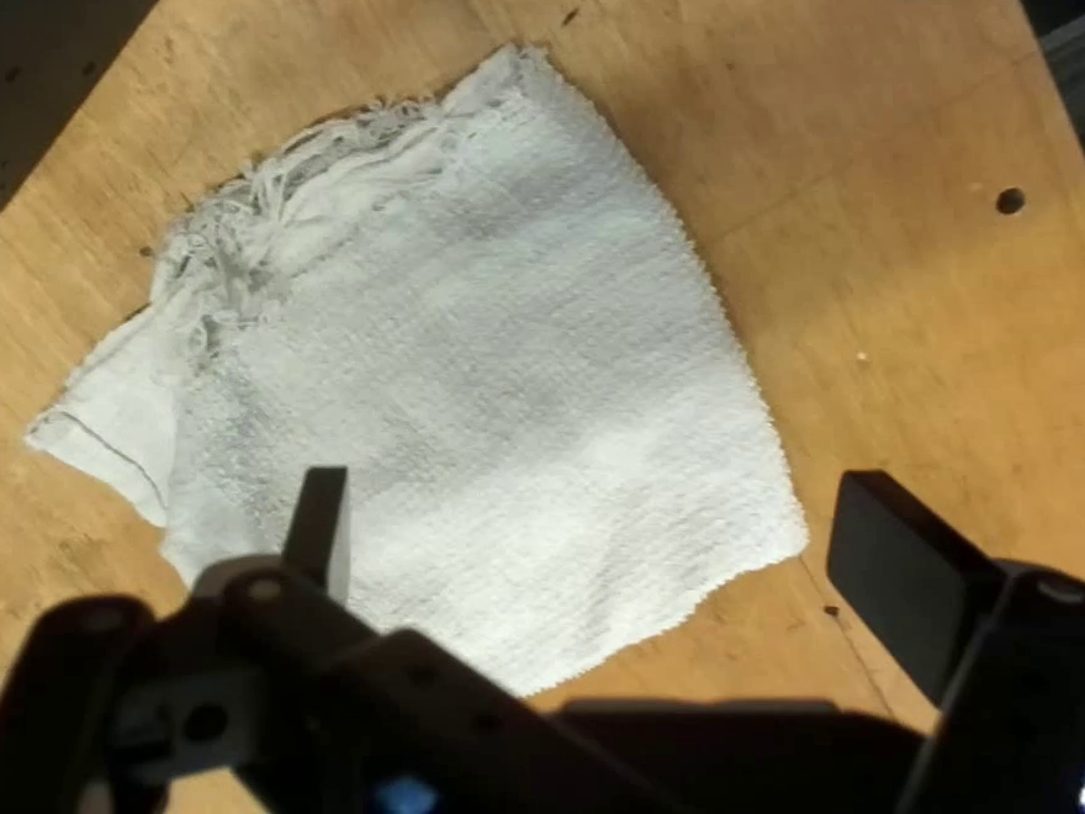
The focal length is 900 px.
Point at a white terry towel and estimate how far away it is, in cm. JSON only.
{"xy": [433, 322], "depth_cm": 30.4}
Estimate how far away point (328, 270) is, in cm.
30.0
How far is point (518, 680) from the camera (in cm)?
34.8
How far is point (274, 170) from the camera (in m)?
0.30
